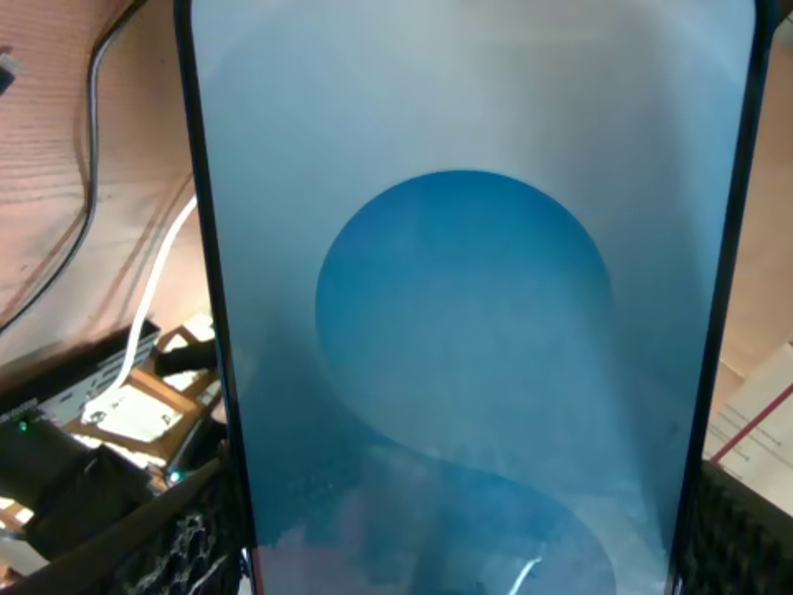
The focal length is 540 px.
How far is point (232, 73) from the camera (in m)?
0.07
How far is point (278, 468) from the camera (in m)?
0.09
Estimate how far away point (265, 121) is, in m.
0.07
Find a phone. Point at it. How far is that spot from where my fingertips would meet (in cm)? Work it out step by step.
Where the fingertips would meet: pixel (461, 488), depth ≈ 9.5 cm
Phone: pixel (474, 156), depth ≈ 7.3 cm
Ahead = object depth - fingertip depth = 7.3 - 9.5 = -2.2 cm
Right of the fingertips ≈ 0.2 cm
Down from the fingertips ≈ -5.3 cm
Total distance = √(ahead² + right² + down²) = √((-2.2)² + 0.2² + (-5.3)²) = 5.7 cm
